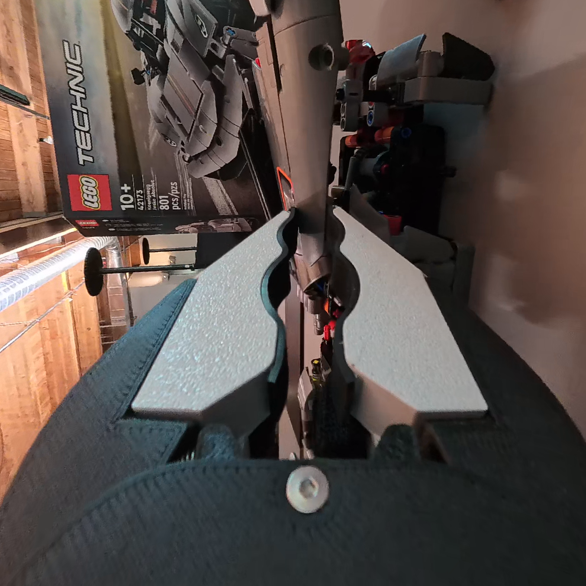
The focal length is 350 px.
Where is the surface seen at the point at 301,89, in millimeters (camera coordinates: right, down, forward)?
(4, -72, 114)

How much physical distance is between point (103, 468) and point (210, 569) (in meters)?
0.025

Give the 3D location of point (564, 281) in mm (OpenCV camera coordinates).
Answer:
(87, -4, 107)

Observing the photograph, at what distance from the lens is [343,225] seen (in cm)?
11.5

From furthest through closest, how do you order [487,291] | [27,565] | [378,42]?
[378,42] → [487,291] → [27,565]

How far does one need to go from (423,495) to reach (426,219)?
0.443 feet

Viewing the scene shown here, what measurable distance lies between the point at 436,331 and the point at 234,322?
4.6 centimetres

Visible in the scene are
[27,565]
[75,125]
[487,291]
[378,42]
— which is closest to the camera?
[27,565]

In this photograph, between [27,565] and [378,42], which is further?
[378,42]

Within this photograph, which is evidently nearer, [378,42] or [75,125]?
[378,42]

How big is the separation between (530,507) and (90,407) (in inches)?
2.91

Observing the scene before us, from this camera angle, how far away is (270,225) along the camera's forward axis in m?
0.116

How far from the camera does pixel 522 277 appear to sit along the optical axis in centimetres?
12.2

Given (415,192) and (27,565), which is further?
(415,192)

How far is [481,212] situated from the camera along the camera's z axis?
0.446 feet

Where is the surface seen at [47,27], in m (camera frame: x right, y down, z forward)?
(-0.237, -0.260, 0.320)

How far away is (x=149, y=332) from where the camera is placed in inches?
3.25

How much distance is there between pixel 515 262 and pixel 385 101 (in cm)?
8.7

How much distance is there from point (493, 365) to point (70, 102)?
43.9cm

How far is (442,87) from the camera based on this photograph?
0.115m

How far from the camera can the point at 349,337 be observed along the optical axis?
0.079m

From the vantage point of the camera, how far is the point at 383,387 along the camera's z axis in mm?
68

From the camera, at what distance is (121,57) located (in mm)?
340
